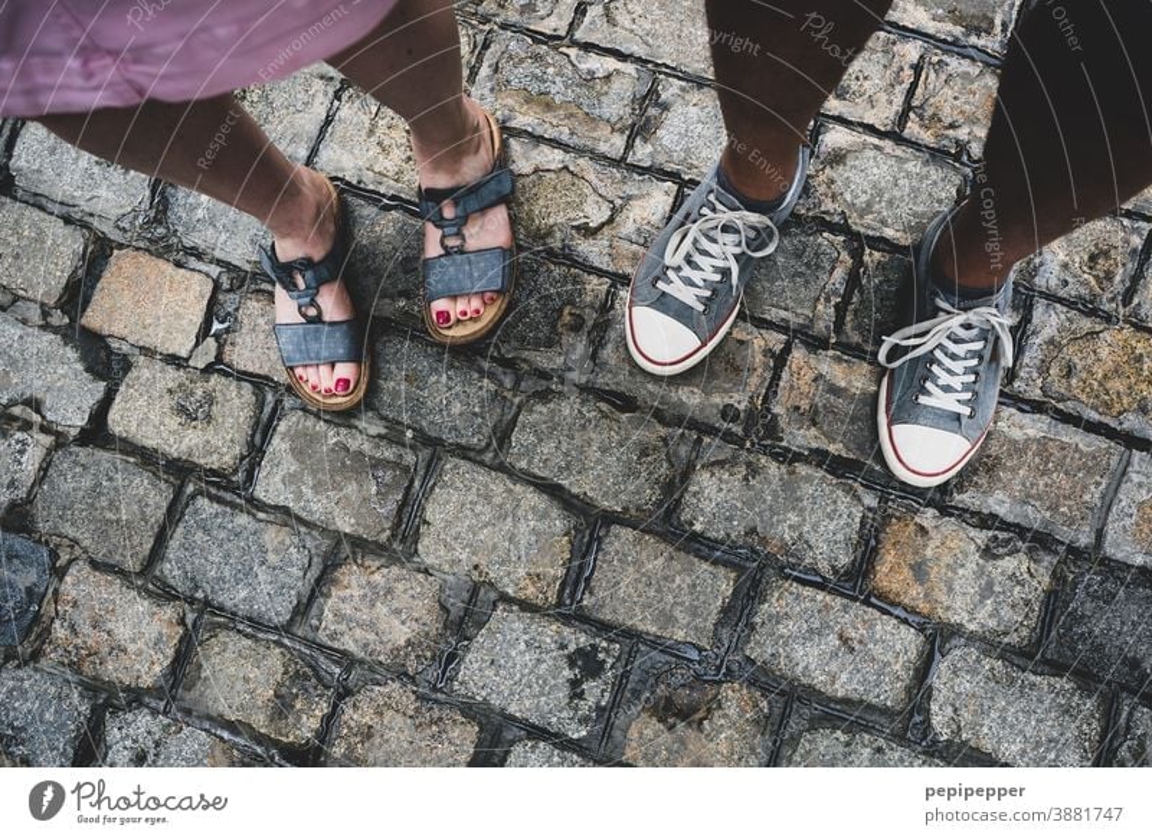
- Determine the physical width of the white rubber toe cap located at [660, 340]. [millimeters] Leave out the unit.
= 74
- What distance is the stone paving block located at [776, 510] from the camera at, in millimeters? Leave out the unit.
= 1021
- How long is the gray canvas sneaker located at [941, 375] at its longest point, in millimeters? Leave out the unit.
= 269
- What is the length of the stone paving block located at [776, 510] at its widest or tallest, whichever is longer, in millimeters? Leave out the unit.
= 172
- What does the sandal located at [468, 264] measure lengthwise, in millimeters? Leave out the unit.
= 234
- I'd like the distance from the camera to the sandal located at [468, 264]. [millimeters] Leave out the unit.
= 1050
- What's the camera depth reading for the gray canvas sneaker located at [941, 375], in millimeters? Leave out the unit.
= 1026
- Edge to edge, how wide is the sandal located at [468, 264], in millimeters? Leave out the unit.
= 87
